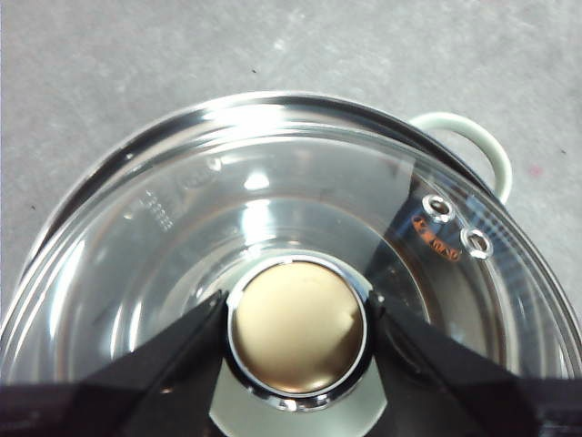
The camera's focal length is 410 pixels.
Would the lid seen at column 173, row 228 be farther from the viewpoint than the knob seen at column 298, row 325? Yes.
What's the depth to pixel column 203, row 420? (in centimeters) 10.8cm.
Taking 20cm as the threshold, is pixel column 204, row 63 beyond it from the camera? Yes.
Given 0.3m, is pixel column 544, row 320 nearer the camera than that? Yes.
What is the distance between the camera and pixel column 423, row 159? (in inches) 6.9in.
